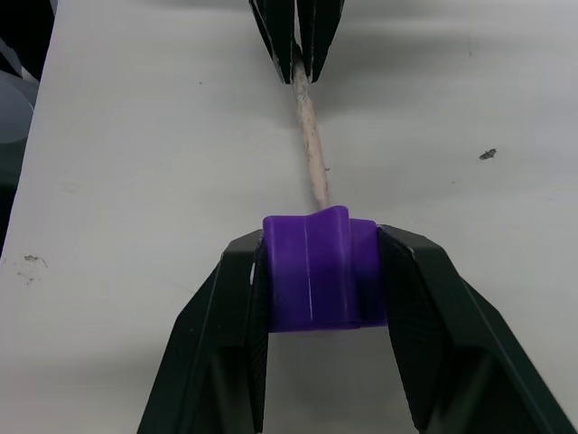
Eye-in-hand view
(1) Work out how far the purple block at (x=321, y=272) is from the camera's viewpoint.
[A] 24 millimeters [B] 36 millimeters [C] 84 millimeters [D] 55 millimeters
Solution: C
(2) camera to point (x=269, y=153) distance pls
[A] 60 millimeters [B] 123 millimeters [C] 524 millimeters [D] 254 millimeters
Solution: B
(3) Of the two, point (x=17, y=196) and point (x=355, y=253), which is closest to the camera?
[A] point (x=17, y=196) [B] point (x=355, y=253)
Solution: B
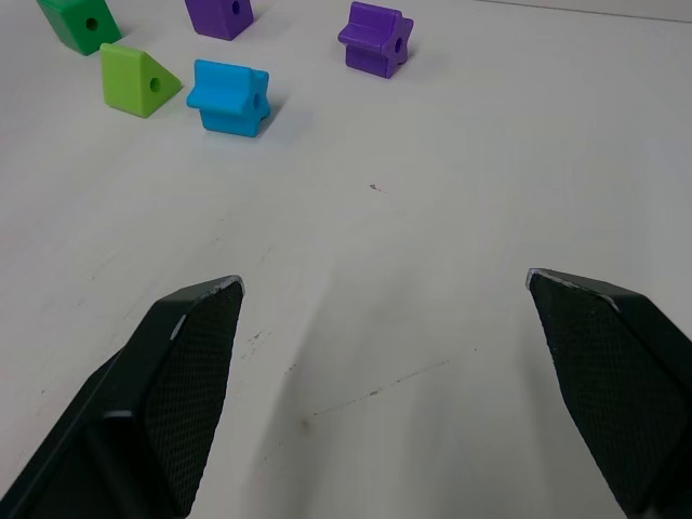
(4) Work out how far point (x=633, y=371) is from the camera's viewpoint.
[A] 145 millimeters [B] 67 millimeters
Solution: B
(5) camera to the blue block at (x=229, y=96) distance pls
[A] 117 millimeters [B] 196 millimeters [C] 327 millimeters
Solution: B
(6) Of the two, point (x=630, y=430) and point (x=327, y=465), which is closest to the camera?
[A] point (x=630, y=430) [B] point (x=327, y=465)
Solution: A
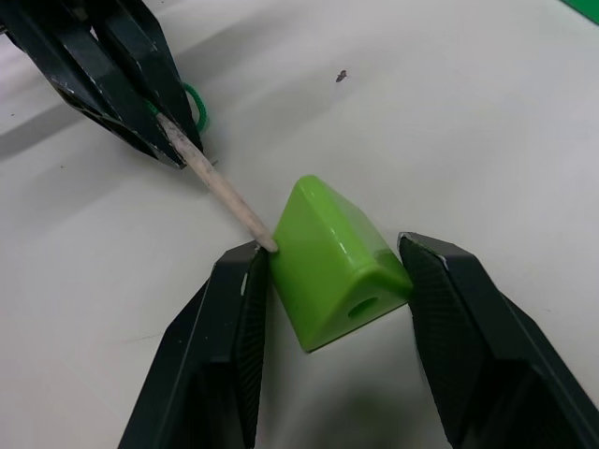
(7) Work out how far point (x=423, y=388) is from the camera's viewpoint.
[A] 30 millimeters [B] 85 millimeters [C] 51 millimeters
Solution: B
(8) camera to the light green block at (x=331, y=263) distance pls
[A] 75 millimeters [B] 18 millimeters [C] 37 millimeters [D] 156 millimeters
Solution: A
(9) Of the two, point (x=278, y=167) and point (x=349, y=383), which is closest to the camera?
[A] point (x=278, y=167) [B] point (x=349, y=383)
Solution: B
